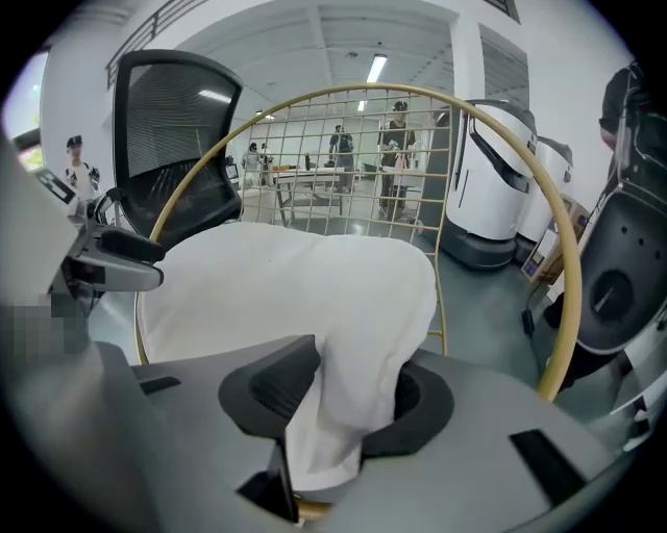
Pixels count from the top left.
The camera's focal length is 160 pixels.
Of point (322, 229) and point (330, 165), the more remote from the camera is point (330, 165).
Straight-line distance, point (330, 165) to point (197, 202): 412.0 cm.
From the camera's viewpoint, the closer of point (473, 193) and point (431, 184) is point (473, 193).
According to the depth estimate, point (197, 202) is 45.7 cm from the camera.
